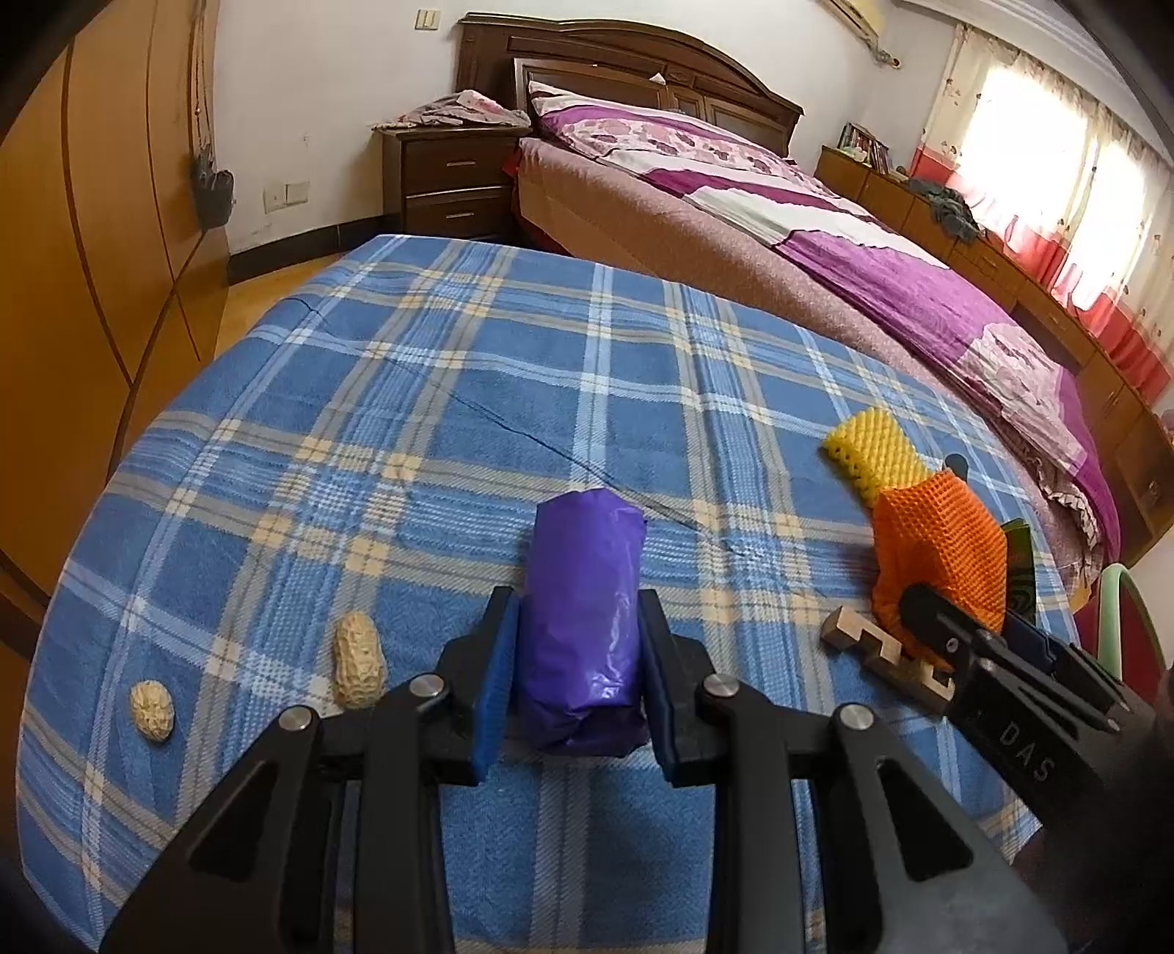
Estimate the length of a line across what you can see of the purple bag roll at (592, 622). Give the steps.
True span ≈ 3.0 cm
Opposite edges: (518, 623), (637, 622)
Apparent span = sqrt((637 - 518)^2 + (623 - 622)^2) = 119 px
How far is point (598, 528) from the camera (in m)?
0.121
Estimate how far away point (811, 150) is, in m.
2.212
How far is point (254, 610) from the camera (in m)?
0.109
